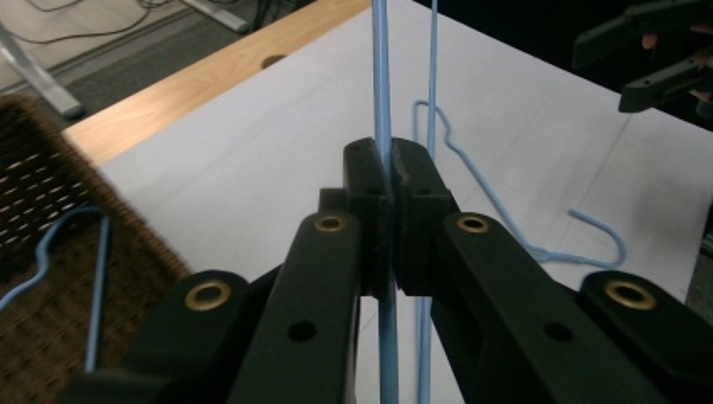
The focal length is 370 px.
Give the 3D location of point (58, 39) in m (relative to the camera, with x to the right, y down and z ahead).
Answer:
(-1.253, -0.682, 1.521)

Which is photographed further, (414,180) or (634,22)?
(634,22)

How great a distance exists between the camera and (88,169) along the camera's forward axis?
0.21 metres

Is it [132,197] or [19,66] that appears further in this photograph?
[19,66]

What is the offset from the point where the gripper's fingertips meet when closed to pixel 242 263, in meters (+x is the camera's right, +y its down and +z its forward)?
(-0.100, 0.056, 0.200)

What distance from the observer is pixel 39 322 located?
0.27m

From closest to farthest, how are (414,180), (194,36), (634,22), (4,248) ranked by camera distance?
1. (414,180)
2. (634,22)
3. (4,248)
4. (194,36)

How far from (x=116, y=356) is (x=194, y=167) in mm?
178

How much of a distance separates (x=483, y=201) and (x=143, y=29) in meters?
1.82

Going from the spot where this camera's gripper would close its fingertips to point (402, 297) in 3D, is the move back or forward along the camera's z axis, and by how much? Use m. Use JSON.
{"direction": "forward", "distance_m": 0.193}

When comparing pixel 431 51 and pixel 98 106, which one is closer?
pixel 431 51

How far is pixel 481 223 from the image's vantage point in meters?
0.08

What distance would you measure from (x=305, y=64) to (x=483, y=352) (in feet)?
1.52

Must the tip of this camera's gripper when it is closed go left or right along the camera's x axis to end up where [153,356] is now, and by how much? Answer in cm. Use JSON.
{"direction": "left", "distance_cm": 3.3}

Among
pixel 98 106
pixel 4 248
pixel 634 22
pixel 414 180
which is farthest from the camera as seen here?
pixel 98 106

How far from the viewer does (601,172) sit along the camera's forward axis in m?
0.40

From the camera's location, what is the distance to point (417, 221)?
0.09 metres

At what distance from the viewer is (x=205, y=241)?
0.32m

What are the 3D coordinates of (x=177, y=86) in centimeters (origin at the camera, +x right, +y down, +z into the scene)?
(-22.7, -14.6, 45.9)

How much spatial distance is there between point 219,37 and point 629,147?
5.451 ft

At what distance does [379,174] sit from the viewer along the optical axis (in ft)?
0.32

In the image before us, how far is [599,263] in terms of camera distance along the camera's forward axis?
0.33 meters

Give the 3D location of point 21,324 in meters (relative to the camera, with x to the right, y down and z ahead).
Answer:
(-0.245, 0.089, 0.265)

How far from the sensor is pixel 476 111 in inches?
17.35

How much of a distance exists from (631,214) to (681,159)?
0.12m

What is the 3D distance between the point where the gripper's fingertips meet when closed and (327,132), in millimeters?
308

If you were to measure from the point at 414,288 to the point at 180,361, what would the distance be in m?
0.06
